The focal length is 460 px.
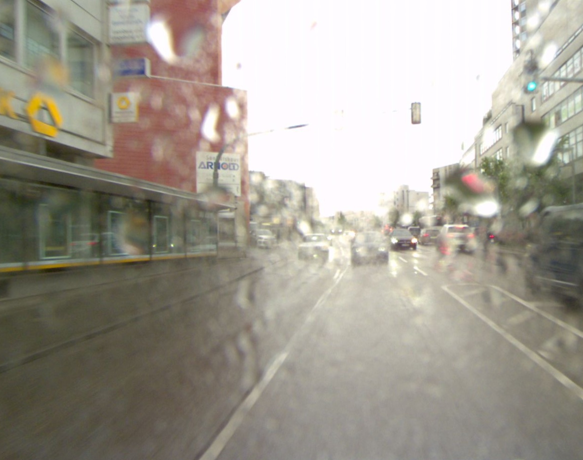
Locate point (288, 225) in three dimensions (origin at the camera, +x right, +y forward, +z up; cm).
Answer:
(34, 6409, 58)

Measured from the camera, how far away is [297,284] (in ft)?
46.6

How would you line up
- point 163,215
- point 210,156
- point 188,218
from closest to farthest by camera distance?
point 163,215 → point 188,218 → point 210,156

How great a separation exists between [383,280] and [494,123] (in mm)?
64890

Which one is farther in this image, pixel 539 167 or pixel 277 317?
pixel 539 167

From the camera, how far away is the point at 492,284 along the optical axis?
11964 millimetres

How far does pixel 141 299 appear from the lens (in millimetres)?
12001

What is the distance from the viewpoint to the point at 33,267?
1255 centimetres

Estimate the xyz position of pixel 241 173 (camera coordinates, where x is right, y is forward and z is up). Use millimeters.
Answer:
(-3140, 33514, 3997)

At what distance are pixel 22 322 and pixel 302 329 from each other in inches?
211

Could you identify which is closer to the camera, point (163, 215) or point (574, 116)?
point (163, 215)

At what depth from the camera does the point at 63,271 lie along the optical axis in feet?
38.1

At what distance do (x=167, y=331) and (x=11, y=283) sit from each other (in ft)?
12.5

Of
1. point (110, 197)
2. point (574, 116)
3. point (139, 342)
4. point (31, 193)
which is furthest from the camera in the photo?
point (574, 116)

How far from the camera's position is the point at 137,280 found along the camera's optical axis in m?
15.3

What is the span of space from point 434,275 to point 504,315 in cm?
681

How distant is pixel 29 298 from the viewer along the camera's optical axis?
1119 cm

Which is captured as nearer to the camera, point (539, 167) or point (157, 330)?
point (157, 330)

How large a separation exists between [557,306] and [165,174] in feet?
90.3

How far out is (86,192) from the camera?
12412 mm

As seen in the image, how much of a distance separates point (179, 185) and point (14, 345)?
82.4 feet

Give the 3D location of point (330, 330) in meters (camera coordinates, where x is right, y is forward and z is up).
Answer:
(0.71, 7.53, -1.67)

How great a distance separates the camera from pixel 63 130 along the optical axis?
39.2ft
